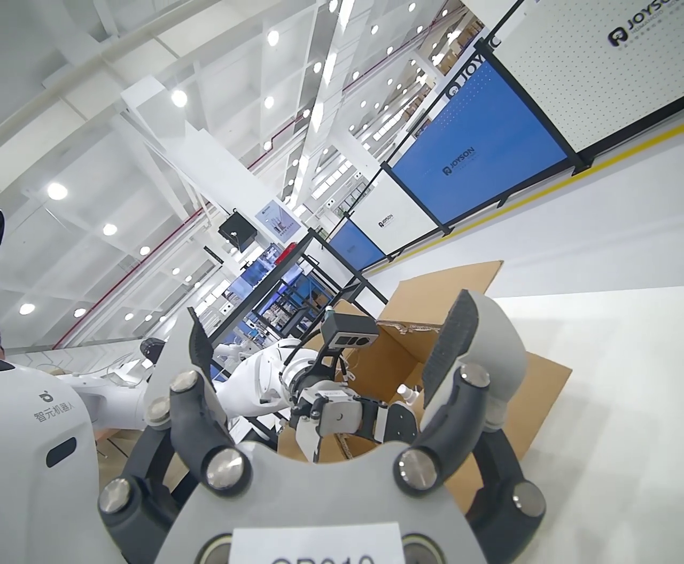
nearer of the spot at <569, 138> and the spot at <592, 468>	The spot at <592, 468>
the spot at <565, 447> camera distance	11.4 inches
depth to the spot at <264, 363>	17.8 inches
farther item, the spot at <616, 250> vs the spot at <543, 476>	The spot at <616, 250>
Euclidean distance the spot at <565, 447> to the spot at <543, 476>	1.7 inches
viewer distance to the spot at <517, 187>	92.2 inches
